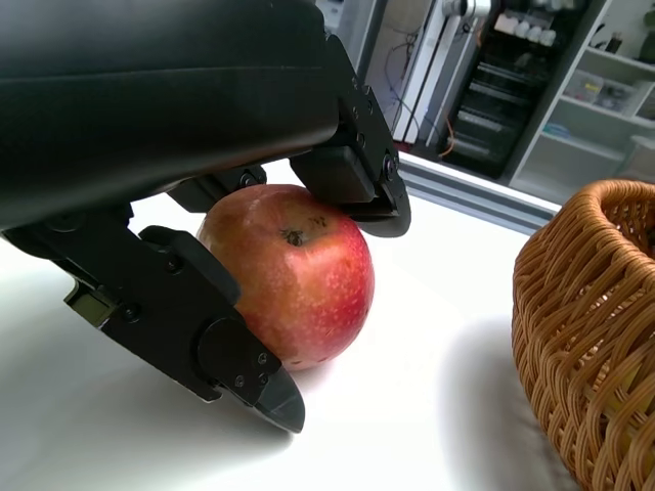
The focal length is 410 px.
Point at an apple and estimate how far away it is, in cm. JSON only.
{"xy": [297, 255], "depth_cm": 12.6}
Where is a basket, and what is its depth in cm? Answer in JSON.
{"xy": [583, 322], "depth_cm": 12.3}
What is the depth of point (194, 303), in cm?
9.2
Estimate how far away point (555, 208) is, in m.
0.418
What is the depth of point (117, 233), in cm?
7.9
